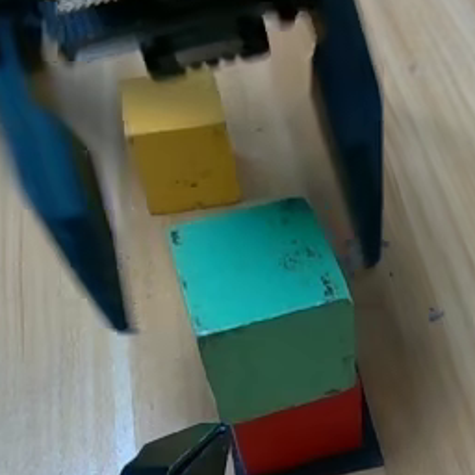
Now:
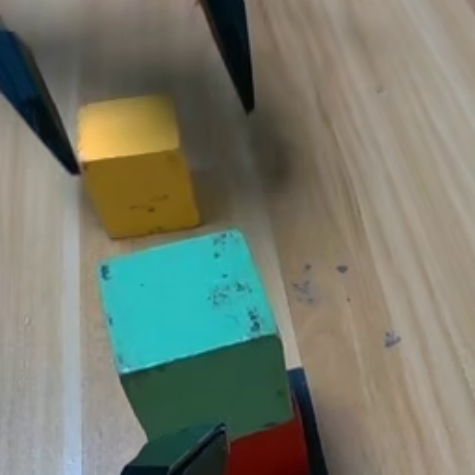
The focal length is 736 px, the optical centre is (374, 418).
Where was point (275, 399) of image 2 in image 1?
[340, 366]
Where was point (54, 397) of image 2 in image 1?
[104, 369]
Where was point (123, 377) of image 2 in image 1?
[200, 340]
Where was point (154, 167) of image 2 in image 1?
[200, 142]
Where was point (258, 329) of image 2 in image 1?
[332, 293]
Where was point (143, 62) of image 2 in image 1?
hidden
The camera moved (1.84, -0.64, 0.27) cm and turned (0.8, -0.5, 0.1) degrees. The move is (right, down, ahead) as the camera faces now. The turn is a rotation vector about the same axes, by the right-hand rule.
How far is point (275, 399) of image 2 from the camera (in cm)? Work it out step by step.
In image 1: (340, 366)
Lens distortion: small
Corrected for the turn = (340, 366) rotated by (-0.8, 0.5, -0.1) degrees = (346, 376)
Shift in x = 346 - 275 = 71 px
Pixels from centre = 346 - 374 = -28 px
Depth = (focal length × move right - pixels from centre × move ahead) / shift = (736 × 1.84 - (-28) × 0.27) / 71 = (1354.24 - (-7.56)) / 71 = 1361.8 / 71 = 19.2 cm
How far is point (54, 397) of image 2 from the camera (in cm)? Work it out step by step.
In image 1: (104, 369)
Lens distortion: small
Corrected for the turn = (104, 369) rotated by (-0.8, 0.5, -0.1) degrees = (111, 380)
Shift in x = 111 - 54 = 57 px
Pixels from centre = 111 - 374 = -263 px
Depth = (focal length × move right - pixels from centre × move ahead) / shift = (736 × 1.84 - (-263) × 0.27) / 57 = (1354.24 - (-71.01)) / 57 = 1425.25 / 57 = 25.0 cm
